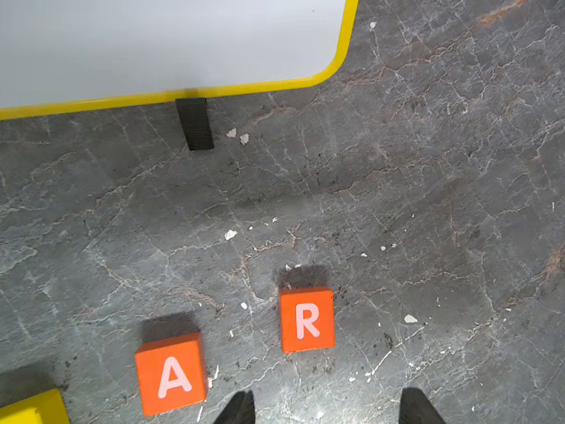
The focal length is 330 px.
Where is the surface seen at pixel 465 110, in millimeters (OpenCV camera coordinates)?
(125, -64, 209)

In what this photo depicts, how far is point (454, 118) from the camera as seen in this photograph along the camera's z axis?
20.7 cm

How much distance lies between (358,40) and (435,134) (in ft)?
0.246

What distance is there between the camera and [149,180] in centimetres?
18.7

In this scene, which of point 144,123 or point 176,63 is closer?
point 176,63

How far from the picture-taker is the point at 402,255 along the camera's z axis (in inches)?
7.80

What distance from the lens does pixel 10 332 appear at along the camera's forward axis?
0.177 meters

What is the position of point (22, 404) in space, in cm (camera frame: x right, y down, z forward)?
(-11.8, 8.3, 16.3)

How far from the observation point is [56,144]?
0.184m

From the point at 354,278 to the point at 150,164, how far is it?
130 millimetres

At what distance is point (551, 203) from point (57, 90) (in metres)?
0.299

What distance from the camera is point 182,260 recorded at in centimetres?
18.6

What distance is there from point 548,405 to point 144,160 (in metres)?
0.305

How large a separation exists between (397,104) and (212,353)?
0.180m

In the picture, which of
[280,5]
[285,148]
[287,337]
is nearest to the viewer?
[280,5]

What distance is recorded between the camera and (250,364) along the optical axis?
0.186m

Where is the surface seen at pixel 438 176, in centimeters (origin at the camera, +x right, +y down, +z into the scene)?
(10.4, -2.2, 20.4)

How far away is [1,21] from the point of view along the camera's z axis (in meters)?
0.132

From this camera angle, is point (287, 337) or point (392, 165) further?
point (392, 165)

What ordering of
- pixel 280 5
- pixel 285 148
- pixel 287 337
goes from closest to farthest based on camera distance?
1. pixel 280 5
2. pixel 287 337
3. pixel 285 148

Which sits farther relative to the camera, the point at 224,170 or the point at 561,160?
the point at 561,160

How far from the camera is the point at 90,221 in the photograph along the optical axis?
18.3cm

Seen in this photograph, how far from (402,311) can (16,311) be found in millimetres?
207
